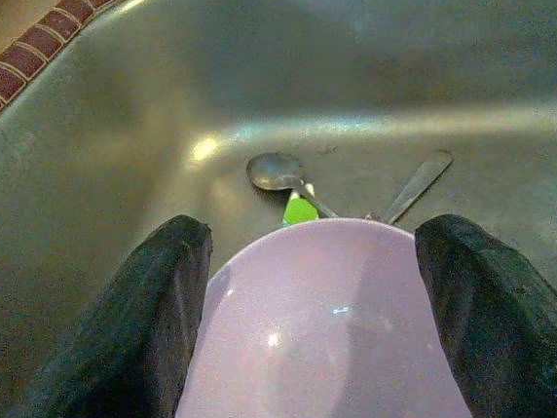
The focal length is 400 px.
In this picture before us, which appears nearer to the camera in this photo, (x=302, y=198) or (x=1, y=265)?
(x=1, y=265)

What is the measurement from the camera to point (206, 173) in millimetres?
335

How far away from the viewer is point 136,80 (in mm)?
274

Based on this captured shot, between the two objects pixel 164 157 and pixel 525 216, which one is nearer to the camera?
pixel 525 216

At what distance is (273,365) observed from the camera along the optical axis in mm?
157

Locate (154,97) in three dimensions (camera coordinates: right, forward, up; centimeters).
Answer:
(-9.2, 29.0, 8.3)

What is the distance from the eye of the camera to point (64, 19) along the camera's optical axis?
0.239m

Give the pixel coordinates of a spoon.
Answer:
(276, 172)

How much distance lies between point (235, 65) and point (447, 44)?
15.3cm

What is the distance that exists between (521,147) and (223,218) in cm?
23.6

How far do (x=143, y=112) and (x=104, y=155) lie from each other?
4.8 cm

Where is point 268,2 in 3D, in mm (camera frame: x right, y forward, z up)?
(-7, 262, 140)

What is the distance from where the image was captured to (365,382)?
0.149 metres

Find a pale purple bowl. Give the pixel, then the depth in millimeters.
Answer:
(321, 345), 159 millimeters

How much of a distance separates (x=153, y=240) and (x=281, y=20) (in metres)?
0.233

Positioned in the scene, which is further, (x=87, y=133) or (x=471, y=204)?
(x=471, y=204)

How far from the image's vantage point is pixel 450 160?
303mm

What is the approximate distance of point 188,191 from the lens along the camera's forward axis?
324mm

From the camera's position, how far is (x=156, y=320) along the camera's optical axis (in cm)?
6.3
